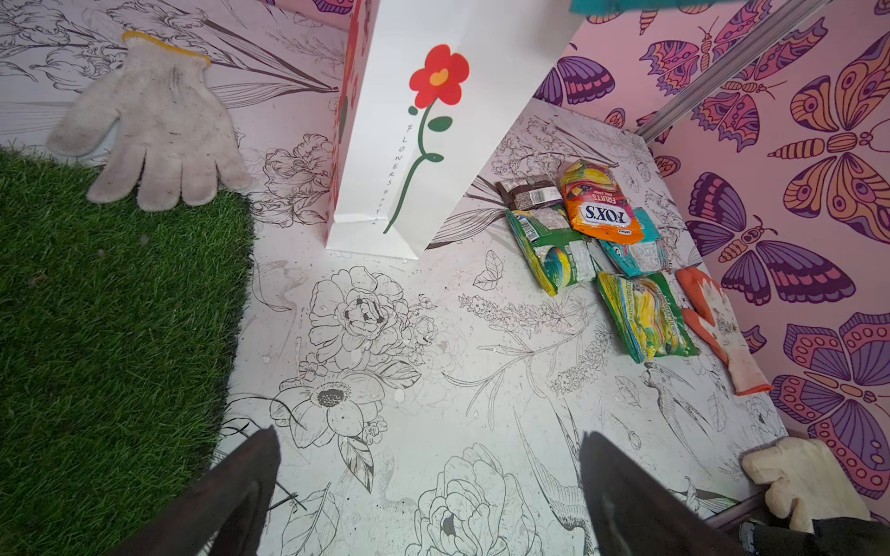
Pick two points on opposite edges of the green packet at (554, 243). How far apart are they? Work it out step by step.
Real size ≈ 12.0 cm
Edges: (537, 208), (574, 283)
Apparent size = √((574 - 537)² + (283 - 208)²) = 84 px
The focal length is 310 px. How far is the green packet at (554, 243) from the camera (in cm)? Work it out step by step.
Depth = focal length · real size / apparent size = 310 · 12.0 / 84 = 44.3 cm
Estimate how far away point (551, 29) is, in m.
0.168
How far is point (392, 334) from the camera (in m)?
0.336
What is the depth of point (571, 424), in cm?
38.0
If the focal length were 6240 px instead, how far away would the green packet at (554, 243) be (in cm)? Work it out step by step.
Depth = focal length · real size / apparent size = 6240 · 12.0 / 84 = 891.4 cm
